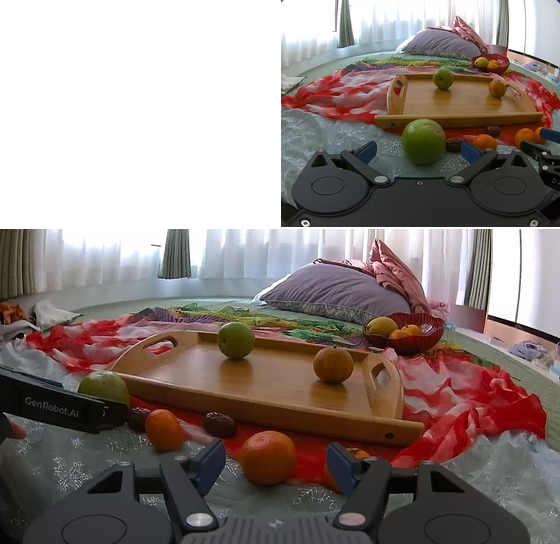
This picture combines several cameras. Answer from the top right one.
viewer distance to the wooden tray @ column 464, row 106: 0.273 m
viewer distance to the brownish-orange fruit @ column 497, row 88: 0.298 m
viewer distance to the big green apple @ column 423, row 141: 0.136 m
viewer distance to the red bowl @ column 502, row 65: 0.566 m
viewer distance to the purple pillow @ column 441, row 44: 0.942 m
width of the big green apple @ column 423, row 141 in scene: 0.052 m
